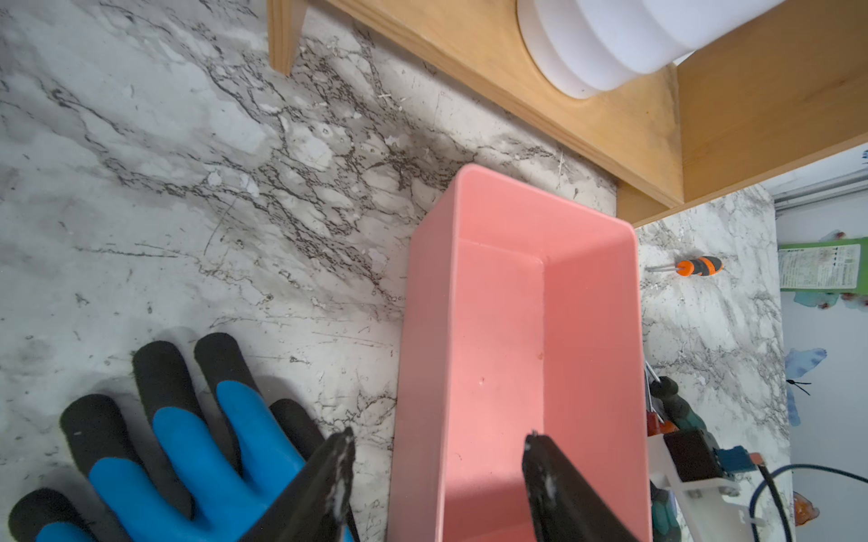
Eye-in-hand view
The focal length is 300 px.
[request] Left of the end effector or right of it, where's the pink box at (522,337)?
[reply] right
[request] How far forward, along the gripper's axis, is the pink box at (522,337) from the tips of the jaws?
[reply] approx. 15.7 centimetres
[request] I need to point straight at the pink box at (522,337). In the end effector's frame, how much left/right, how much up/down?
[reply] right: 7.7 centimetres, down: 8.1 centimetres
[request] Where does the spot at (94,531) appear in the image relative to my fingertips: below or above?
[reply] below
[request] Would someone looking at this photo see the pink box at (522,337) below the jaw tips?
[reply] no
